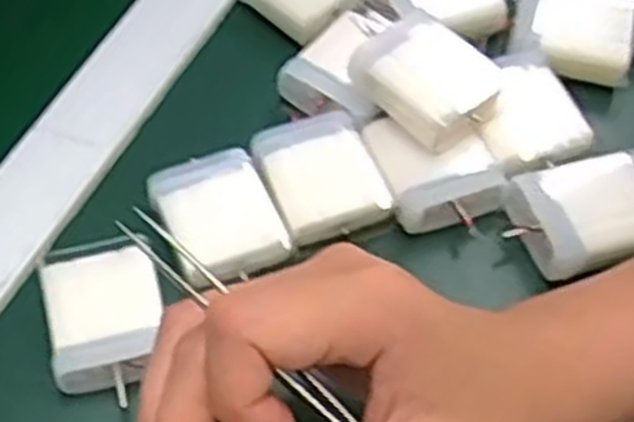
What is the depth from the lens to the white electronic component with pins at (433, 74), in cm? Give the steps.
Edges: (370, 38), (472, 129)
True span parallel to the image plane ≈ 5.3 cm
Apparent span = √((472 − 370)² + (129 − 38)²) = 137 px
Focal length ≈ 960 px
Distance from the camera = focal length × true span ÷ apparent span = 960 × 5.3 ÷ 137 = 37.1 cm
